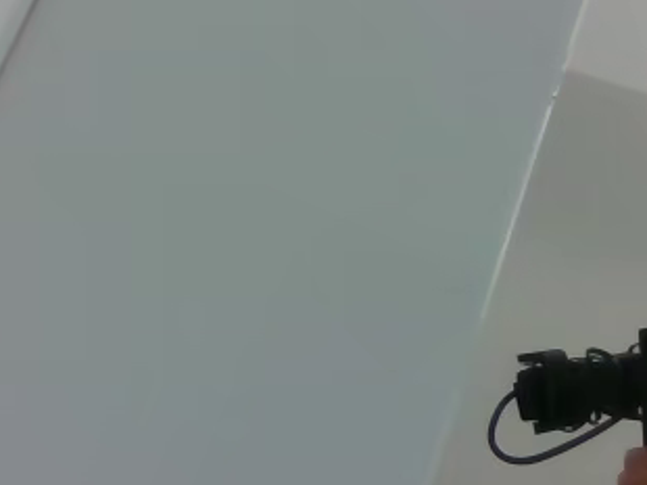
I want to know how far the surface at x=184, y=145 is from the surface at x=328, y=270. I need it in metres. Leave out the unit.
0.136

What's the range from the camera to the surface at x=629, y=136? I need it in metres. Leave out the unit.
1.940

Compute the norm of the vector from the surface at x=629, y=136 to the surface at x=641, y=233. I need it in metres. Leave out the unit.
0.152

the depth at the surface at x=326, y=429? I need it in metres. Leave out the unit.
0.834

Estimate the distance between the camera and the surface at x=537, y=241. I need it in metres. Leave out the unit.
1.886

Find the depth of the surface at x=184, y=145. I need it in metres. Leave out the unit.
0.891

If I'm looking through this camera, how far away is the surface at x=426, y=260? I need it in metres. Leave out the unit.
0.874

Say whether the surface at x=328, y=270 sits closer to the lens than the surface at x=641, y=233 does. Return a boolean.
true

